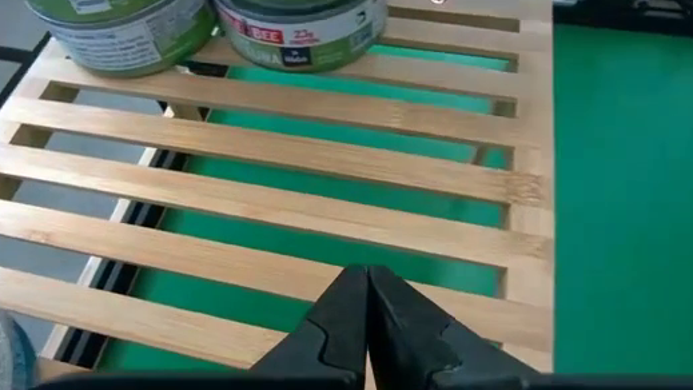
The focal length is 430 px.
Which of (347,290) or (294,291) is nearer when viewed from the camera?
(347,290)

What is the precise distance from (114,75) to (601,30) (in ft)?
1.505

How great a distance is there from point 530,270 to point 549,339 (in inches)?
0.93

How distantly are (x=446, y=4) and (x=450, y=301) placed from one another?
0.152 meters

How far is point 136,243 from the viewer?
0.165 meters

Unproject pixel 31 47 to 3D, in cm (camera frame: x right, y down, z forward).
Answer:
(-119.7, -56.1, 160.3)

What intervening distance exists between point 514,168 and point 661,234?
24.9 centimetres

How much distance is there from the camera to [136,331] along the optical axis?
14.7 cm

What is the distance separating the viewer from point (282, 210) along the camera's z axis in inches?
6.64

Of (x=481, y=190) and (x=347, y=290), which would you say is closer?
(x=347, y=290)

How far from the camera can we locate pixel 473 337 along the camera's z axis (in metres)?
0.067

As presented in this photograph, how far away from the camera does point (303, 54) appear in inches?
7.25

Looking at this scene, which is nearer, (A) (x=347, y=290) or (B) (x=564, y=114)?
(A) (x=347, y=290)

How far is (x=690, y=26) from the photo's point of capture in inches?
17.19

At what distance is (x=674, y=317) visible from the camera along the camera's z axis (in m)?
0.309

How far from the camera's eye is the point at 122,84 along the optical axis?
7.98 inches

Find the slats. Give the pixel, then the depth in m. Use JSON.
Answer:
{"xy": [299, 207], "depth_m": 0.169}

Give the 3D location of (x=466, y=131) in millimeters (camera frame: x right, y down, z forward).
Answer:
(49, -26, 181)
